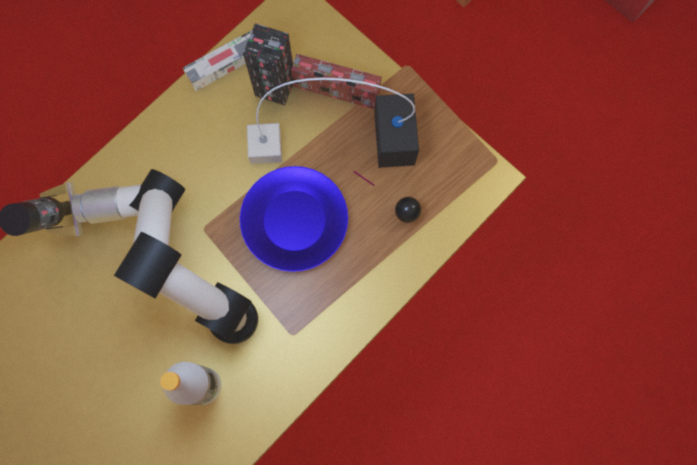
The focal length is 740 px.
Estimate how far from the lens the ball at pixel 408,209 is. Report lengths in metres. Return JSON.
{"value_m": 1.55}

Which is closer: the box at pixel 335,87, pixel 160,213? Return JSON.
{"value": "pixel 160,213"}

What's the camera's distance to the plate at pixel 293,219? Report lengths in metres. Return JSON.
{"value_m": 1.59}

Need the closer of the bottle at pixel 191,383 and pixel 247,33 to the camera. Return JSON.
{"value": "bottle at pixel 191,383"}

